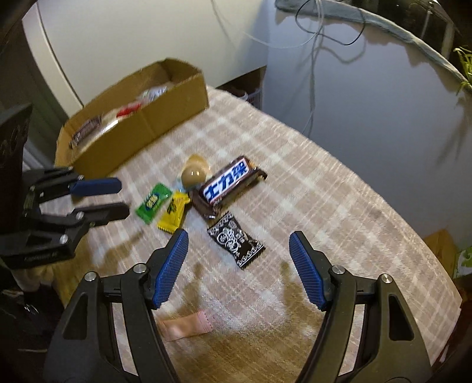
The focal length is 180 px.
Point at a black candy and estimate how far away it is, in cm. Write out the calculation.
Pixel: (235, 240)
Edge pixels: (218, 221), (254, 259)
Size in the image = √((254 - 218)² + (259 - 221)²) = 52 px
Physical size ≈ 5.0 cm
Distance = focal length · physical size / size in the image = 180 · 5.0 / 52 = 17.3 cm
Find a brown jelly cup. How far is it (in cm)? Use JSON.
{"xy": [193, 174], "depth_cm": 19.2}
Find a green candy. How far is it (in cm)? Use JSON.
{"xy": [153, 203], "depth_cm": 18.8}
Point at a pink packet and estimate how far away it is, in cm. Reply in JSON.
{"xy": [185, 325], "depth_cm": 12.6}
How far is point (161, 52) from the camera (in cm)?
32.7
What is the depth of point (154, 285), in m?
0.07
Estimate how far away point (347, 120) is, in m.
0.50
